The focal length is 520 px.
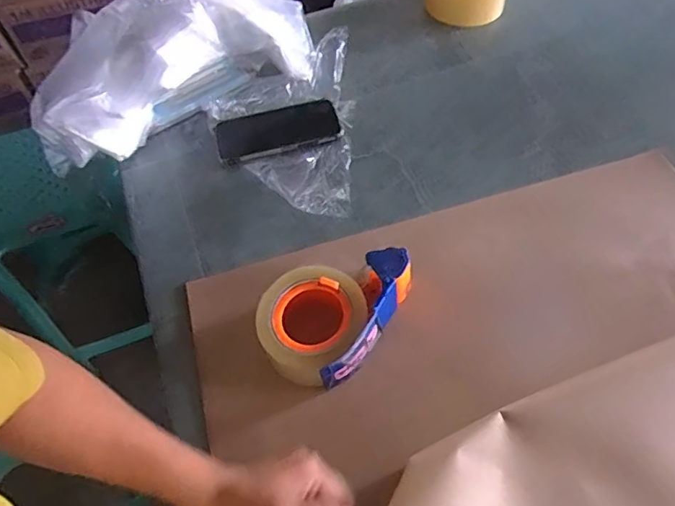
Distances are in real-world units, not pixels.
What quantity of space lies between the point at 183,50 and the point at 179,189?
0.190 metres

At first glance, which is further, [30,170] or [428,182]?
[30,170]

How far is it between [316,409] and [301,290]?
11.6cm

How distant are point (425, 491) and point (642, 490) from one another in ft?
0.538

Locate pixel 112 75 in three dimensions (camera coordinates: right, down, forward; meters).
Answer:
(-0.305, -0.243, 0.706)

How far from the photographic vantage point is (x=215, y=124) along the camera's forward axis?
2.472 feet

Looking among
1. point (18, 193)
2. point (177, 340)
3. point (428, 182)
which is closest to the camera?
point (177, 340)

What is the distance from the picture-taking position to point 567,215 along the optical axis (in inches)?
23.21

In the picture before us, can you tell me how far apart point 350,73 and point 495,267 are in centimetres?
39.6

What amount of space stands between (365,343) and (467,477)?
15.6cm

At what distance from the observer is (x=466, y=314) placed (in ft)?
1.818

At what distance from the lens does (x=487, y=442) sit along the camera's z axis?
41.2 cm

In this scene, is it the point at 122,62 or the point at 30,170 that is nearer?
the point at 122,62

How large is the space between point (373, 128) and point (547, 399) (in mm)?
435

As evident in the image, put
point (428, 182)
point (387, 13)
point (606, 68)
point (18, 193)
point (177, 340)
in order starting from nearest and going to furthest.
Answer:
1. point (177, 340)
2. point (428, 182)
3. point (606, 68)
4. point (387, 13)
5. point (18, 193)

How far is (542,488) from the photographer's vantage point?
1.280ft

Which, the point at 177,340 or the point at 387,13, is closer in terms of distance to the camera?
the point at 177,340

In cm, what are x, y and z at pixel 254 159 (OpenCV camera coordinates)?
(-11.2, -12.7, 70.1)

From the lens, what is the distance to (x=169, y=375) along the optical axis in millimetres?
566

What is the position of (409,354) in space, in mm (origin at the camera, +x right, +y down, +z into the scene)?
(76, 105, 543)

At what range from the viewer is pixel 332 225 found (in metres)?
0.627

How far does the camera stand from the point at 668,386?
1.401ft

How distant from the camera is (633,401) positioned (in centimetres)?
42.4
